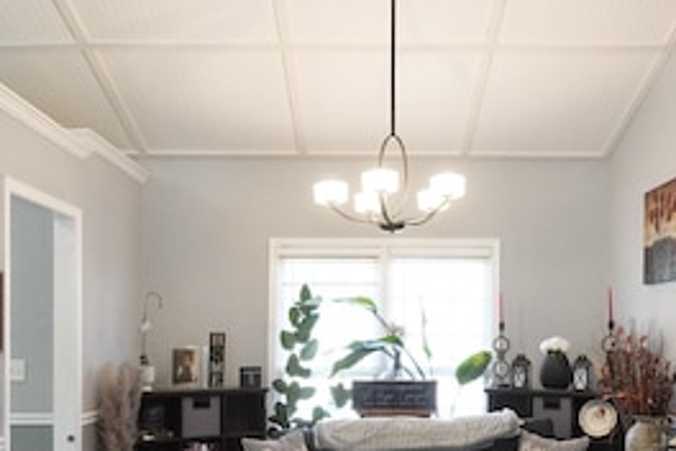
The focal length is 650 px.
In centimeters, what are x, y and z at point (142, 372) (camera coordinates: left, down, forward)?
(142, 110, 475)

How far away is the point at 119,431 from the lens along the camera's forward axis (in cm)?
443

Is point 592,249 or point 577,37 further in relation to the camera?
point 592,249

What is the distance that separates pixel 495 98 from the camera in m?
4.96

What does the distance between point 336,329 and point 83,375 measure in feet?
6.67

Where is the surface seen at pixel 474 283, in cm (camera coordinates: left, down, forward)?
(-119, 52, 553)

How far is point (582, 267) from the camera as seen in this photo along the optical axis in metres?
5.43

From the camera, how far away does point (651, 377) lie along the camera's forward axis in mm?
3848

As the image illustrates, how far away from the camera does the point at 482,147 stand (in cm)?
550

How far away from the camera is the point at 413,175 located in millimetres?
5684

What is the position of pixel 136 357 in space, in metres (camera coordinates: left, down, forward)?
(1.62, 1.10, 5.32)

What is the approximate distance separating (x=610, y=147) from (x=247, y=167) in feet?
9.94

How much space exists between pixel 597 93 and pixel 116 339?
399 cm

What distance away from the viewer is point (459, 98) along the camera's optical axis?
16.3ft

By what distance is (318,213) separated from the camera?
18.6ft

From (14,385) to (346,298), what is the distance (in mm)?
2535

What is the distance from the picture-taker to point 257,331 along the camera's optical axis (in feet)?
18.1

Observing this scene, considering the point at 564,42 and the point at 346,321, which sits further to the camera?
the point at 346,321

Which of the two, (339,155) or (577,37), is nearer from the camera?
(577,37)

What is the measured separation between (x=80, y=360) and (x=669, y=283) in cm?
395

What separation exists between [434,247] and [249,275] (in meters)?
1.58
